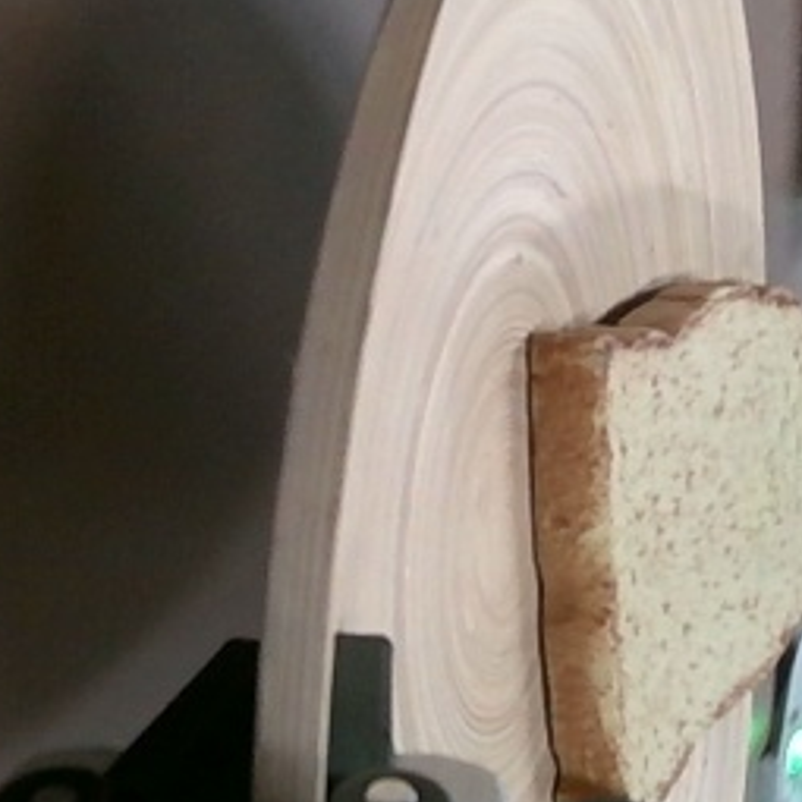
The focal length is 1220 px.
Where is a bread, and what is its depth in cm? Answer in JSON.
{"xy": [680, 416], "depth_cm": 24.9}
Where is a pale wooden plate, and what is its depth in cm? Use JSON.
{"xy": [555, 143], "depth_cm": 22.5}
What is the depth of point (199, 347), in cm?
26.8
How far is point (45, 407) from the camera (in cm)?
22.7
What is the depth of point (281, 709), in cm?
12.1
